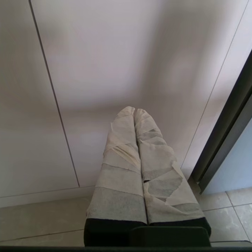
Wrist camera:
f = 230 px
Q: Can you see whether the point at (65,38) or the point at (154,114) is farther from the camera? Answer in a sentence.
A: The point at (154,114) sits farther back.
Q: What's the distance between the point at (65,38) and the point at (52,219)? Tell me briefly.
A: Just about 89.5 cm.
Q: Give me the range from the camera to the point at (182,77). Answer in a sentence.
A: Its depth is about 65.4 cm.
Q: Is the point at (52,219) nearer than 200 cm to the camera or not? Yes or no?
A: Yes.
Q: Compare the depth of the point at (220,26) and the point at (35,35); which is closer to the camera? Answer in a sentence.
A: The nearer one is the point at (35,35).
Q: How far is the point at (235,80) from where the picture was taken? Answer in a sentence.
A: It's about 70.8 cm away.
